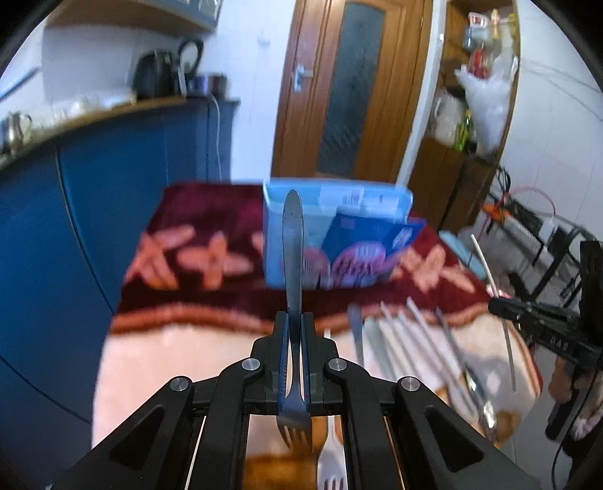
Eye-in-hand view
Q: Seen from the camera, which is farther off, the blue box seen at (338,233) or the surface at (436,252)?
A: the surface at (436,252)
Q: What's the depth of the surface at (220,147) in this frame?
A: 48.3 inches
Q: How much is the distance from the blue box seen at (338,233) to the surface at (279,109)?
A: 53.4 inches
